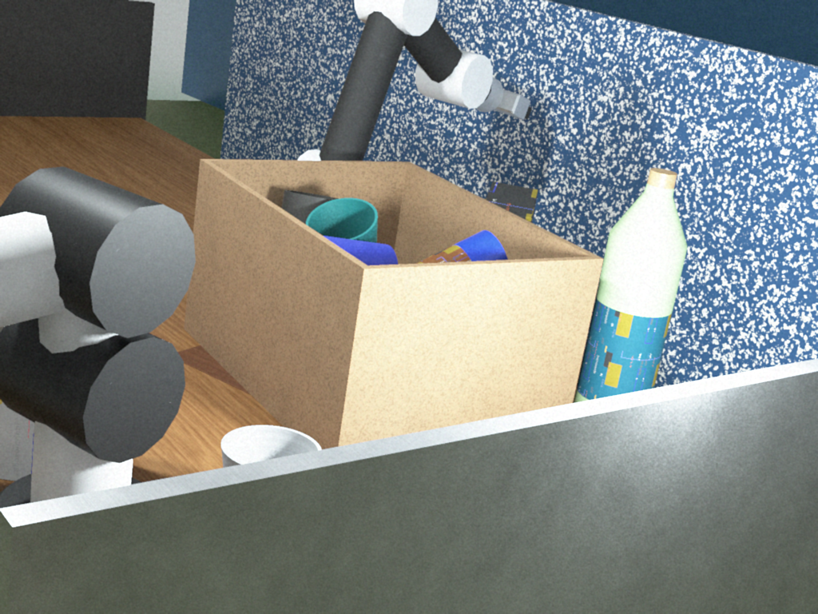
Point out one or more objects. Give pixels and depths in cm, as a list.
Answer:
- bottle [634, 295]: 133.8 cm

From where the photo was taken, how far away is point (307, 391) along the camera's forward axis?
124.8cm

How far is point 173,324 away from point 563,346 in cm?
51.5

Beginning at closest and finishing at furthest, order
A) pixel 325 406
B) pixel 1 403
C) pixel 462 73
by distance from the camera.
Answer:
1. pixel 1 403
2. pixel 325 406
3. pixel 462 73

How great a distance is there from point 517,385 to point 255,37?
1.582m

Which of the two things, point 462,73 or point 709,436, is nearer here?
point 709,436

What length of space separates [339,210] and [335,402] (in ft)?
1.060

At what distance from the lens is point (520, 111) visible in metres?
1.877

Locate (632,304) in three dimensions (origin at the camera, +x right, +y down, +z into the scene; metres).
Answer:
(0.249, -0.003, 1.341)

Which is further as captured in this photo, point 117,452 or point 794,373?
point 794,373

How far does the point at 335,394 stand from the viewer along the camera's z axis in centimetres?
119.7

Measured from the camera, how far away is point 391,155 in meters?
2.291

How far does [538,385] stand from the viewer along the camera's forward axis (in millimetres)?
1317

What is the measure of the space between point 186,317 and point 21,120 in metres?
1.143

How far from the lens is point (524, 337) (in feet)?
4.197

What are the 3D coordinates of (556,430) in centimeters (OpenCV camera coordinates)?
(10.7, 8.9, 87.1)

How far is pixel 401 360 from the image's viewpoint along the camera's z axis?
120.1 cm

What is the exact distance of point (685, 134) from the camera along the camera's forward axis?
172.9 cm
